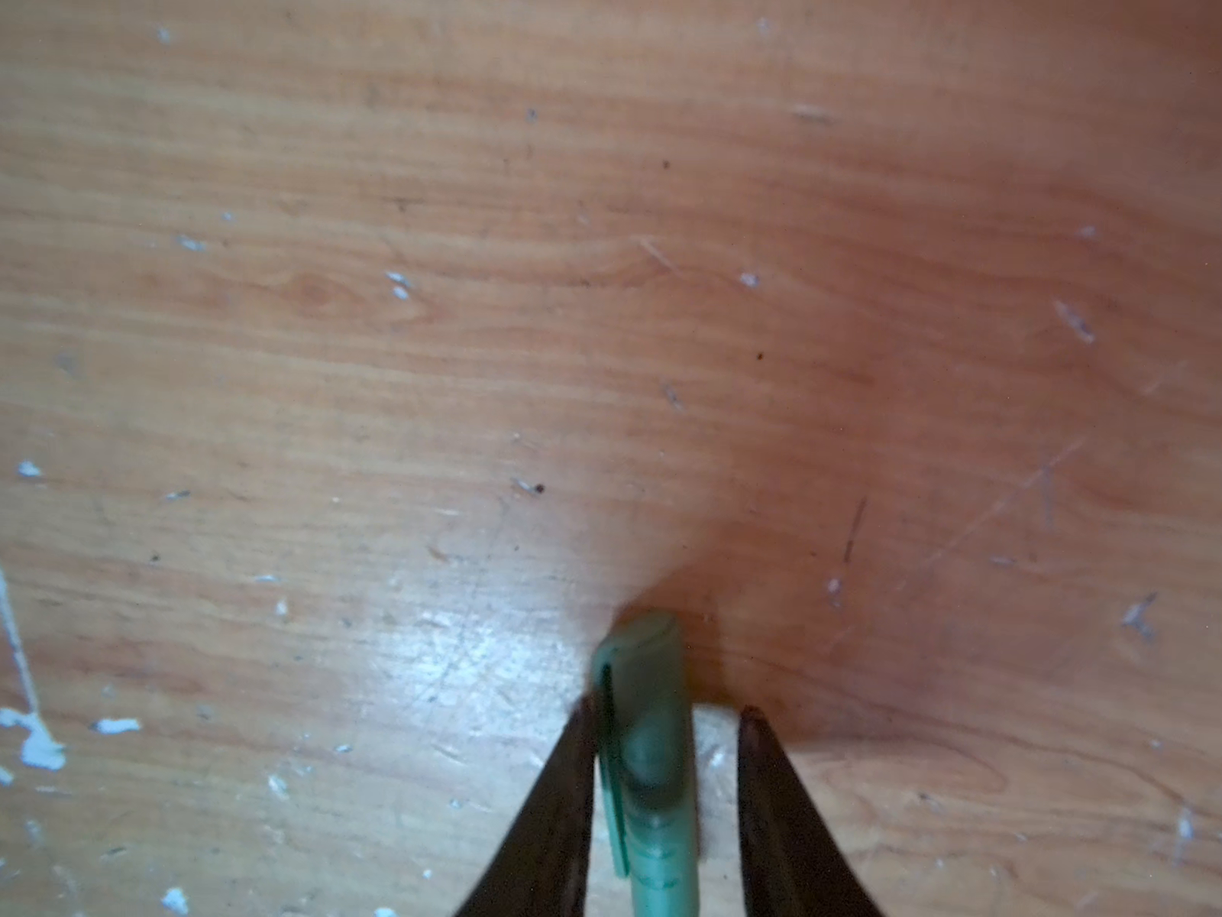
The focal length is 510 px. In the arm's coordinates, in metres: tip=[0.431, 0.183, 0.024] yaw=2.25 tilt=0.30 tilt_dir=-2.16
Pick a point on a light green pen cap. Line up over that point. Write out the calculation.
Light green pen cap: at (644, 743)
Spot straight below the gripper: (660, 737)
Offset right in the image ≈ -0.002 m
Offset up in the image ≈ 0.000 m
Image right, in the arm's axes = (cos(yaw), sin(yaw)) = (cos(2.25), sin(2.25)) = (-0.628, 0.778)
Image up, in the arm's axes = (-sin(yaw), cos(yaw)) = (-0.778, -0.628)
Move = offset right · image right + offset up · image up = -0.002 · (-0.628, 0.778) + 0.000 · (-0.778, -0.628) = (0.001, -0.002) m
New position = tip + move = (0.431, 0.183) + (0.001, -0.002) = (0.432, 0.181) m
Distance to move = √(0.001² + (-0.002)²) = 0.002 m
Lined up already (within 0.02 m)? 0.002 < 0.02, so yes
